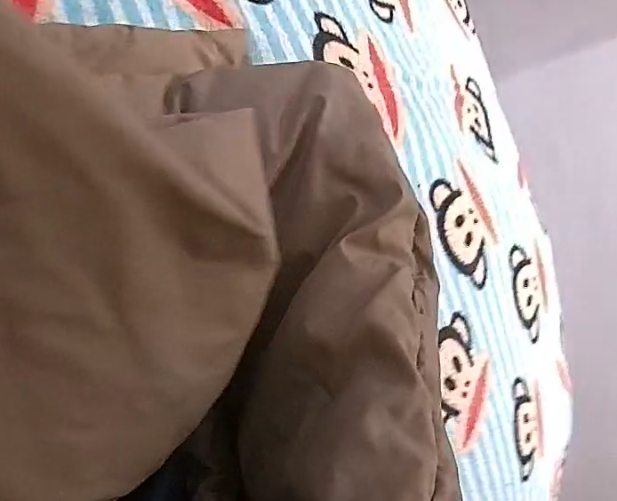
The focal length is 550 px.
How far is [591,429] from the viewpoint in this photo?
118.4 centimetres

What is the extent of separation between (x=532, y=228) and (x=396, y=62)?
193 millimetres

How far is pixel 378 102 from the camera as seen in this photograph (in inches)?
12.91

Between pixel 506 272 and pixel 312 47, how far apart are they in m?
0.223

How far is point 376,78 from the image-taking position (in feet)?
1.092

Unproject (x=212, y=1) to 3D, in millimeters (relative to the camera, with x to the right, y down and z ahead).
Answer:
(-49, -133, 267)

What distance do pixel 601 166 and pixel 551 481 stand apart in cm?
82.5

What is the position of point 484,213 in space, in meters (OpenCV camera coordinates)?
(0.131, -0.029, 0.395)

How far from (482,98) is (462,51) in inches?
1.74

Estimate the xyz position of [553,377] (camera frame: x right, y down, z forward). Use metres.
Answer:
(0.224, 0.111, 0.456)

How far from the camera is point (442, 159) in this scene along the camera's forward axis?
368 mm

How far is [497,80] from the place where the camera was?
1131mm

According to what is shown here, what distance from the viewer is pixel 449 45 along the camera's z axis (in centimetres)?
42.9

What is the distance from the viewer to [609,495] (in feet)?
3.892

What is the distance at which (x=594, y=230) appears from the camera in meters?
1.090

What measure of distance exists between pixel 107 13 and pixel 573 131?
1076 mm

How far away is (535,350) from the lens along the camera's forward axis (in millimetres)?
428
